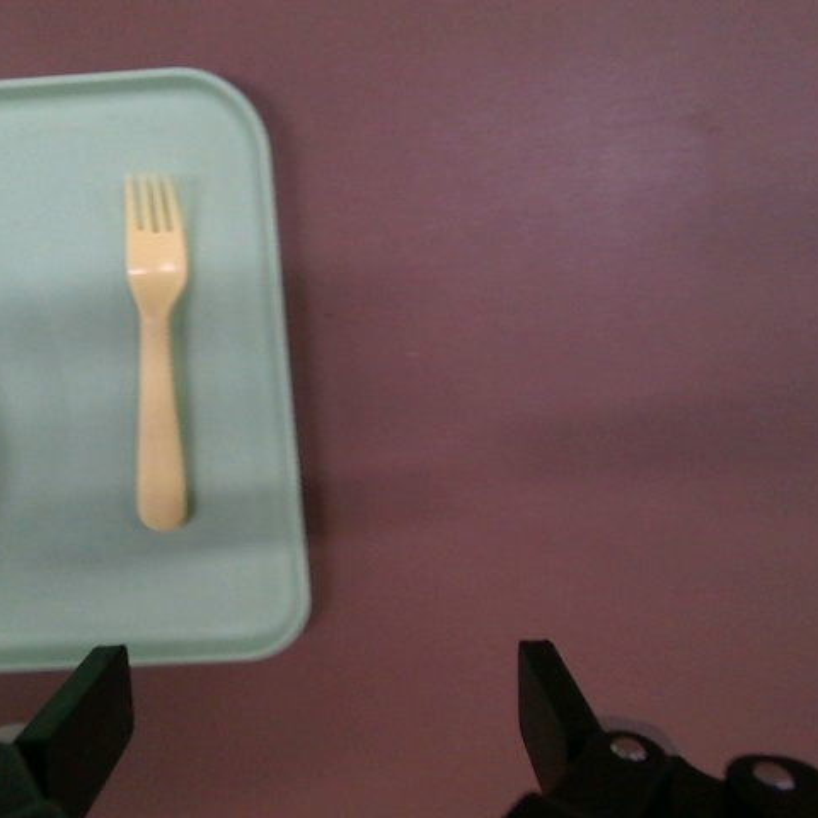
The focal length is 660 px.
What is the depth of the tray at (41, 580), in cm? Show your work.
Real span ≈ 27.0 cm
Opposite edges: (37, 79), (66, 666)
Apparent span = √((66 - 37)² + (666 - 79)²) = 588 px
Distance from the camera = focal length × real span / apparent span = 660 × 27.0 / 588 = 30.3 cm
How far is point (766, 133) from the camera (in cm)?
26.5
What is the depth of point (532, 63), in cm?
25.9
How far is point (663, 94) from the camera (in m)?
0.262
